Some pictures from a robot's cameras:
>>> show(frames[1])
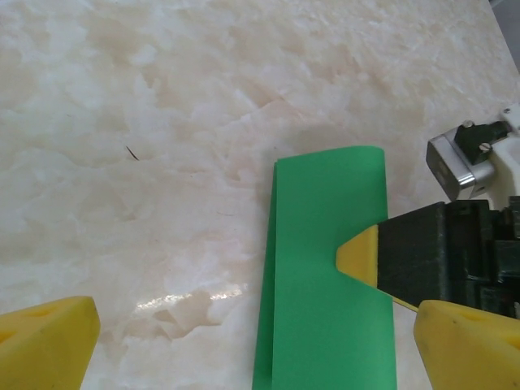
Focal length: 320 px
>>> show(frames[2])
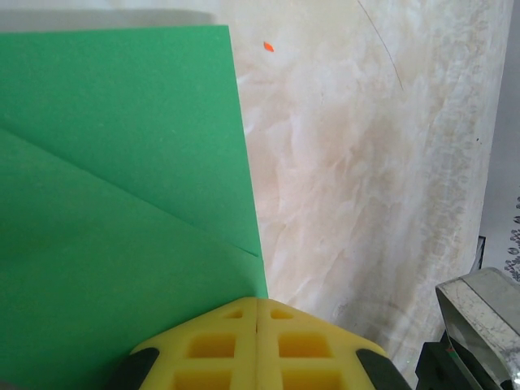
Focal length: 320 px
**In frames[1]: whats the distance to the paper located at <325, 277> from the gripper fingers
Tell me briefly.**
It measures 13.6 cm.

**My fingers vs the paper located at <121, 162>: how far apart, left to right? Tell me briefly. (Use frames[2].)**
2.6 cm left, roughly.

